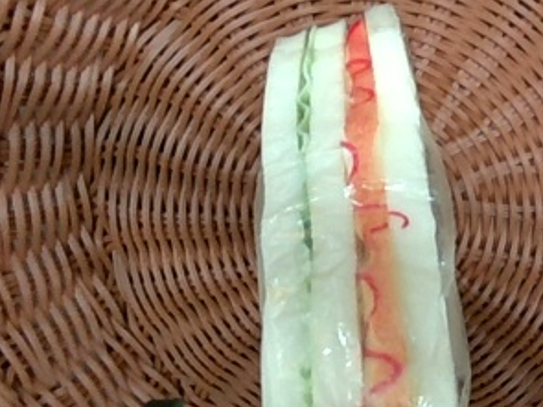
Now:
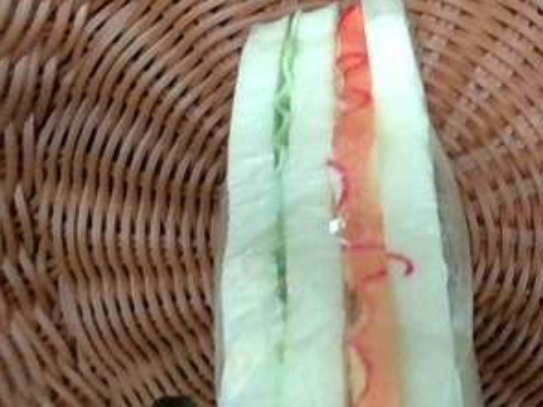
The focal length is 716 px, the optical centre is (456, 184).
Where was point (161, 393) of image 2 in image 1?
[198, 347]
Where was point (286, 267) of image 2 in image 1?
[310, 222]
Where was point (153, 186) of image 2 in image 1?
[193, 172]
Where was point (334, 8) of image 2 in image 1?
[342, 24]
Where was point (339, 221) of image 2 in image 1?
[351, 188]
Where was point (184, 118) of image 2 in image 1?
[219, 116]
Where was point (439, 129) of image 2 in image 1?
[429, 121]
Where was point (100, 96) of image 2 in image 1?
[149, 98]
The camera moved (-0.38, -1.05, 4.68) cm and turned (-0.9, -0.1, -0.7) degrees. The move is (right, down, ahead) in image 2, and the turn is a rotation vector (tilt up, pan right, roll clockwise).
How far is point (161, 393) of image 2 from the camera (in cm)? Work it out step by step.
In image 1: (198, 347)
Lens distortion: small
Corrected for the turn = (198, 347) rotated by (0.9, 0.1, 0.7) degrees = (198, 332)
Shift in y = 332 - 393 = -61 px
Pixels from centre = 332 - 184 = 148 px
Depth = (focal length * move down - pixels from centre * move ahead) / shift = (716 * (-1.05) - 148 * 4.68) / (-61) = (-751.8 - 692.64) / (-61) = -1444.44 / (-61) = 23.7 cm
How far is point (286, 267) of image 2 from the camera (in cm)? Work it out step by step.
In image 1: (310, 222)
Lens distortion: small
Corrected for the turn = (310, 222) rotated by (0.9, 0.1, 0.7) degrees = (311, 209)
Shift in y = 209 - 267 = -58 px
Pixels from centre = 209 - 184 = 25 px
Depth = (focal length * move down - pixels from centre * move ahead) / shift = (716 * (-1.05) - 25 * 4.68) / (-58) = (-751.8 - 117) / (-58) = -868.8 / (-58) = 15.0 cm
